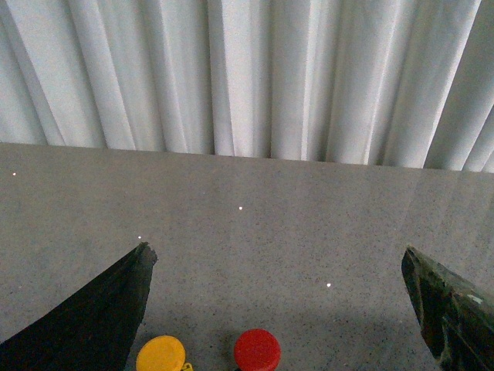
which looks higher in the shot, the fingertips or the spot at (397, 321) The fingertips
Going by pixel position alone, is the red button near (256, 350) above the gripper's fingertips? No
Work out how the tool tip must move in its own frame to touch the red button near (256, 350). Left by 0.1 cm, down by 16.4 cm and forward by 7.1 cm
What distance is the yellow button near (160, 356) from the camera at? 23.9 cm
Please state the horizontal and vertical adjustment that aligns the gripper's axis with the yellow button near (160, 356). Left by 7.6 cm and down by 16.3 cm
